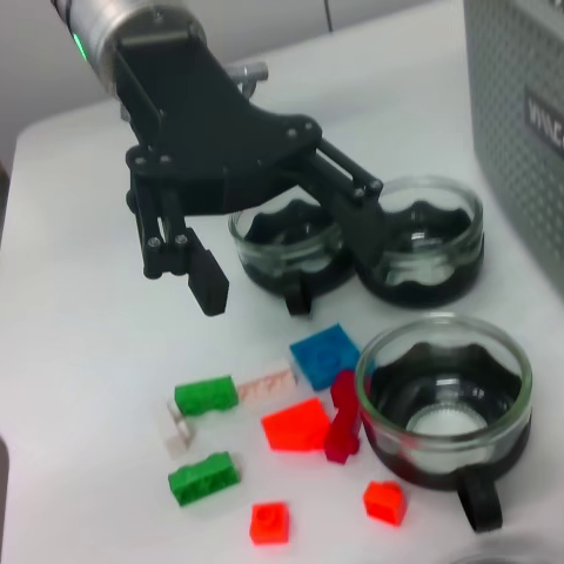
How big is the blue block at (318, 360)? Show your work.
Physical size ≈ 3.2 cm
Edges: (302, 371), (350, 340)
Size in pixels = √((350 - 302)² + (371 - 340)²) = 57 px
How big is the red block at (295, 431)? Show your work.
Physical size ≈ 3.2 cm
Edges: (269, 442), (328, 418)
Size in pixels = √((328 - 269)² + (442 - 418)²) = 64 px
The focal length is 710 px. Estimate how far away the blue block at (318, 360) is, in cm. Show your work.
Distance from the camera = focal length × physical size / size in pixels = 710 × 3.2 / 57 = 39.9 cm
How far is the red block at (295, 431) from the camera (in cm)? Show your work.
Distance from the camera = focal length × physical size / size in pixels = 710 × 3.2 / 64 = 35.5 cm
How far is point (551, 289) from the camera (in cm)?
39.5
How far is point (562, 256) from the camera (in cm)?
36.2
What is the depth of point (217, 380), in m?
0.383
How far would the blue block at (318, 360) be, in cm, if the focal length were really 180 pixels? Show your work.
Distance from the camera = focal length × physical size / size in pixels = 180 × 3.2 / 57 = 10.1 cm
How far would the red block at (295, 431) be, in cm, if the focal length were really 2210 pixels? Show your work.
Distance from the camera = focal length × physical size / size in pixels = 2210 × 3.2 / 64 = 110.5 cm
